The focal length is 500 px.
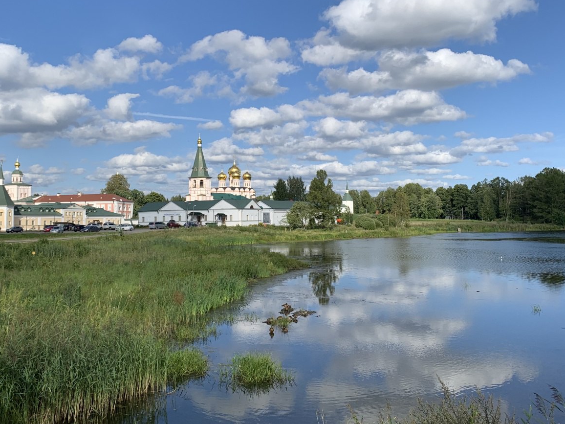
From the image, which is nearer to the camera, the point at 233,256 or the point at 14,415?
the point at 14,415

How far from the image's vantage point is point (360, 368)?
12181mm

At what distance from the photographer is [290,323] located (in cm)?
1705

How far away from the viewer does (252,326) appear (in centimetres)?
1671

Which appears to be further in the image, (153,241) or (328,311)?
(153,241)

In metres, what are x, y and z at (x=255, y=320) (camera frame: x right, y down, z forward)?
(-0.93, 3.75, 17.60)

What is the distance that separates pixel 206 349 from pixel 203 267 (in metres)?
11.2

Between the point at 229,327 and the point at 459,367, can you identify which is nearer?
the point at 459,367

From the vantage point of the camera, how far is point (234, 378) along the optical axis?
1142cm

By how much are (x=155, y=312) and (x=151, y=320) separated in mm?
757

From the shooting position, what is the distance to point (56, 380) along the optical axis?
8.72 m

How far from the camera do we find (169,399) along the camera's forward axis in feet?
33.8

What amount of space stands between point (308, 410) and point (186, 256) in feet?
68.2

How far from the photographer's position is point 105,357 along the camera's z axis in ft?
31.6

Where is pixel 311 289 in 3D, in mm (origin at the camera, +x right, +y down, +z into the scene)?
(1433, 3803, 24877)

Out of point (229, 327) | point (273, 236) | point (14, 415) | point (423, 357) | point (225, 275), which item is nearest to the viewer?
point (14, 415)

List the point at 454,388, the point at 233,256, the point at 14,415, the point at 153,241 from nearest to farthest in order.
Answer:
1. the point at 14,415
2. the point at 454,388
3. the point at 233,256
4. the point at 153,241

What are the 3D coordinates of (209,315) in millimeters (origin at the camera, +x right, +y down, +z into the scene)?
(-2583, 3677, 18020)

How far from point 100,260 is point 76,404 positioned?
16.7 meters

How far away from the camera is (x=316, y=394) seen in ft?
34.5

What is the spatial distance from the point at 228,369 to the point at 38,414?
14.6ft

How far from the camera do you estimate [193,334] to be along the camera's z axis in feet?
49.0

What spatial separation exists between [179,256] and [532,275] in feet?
66.6
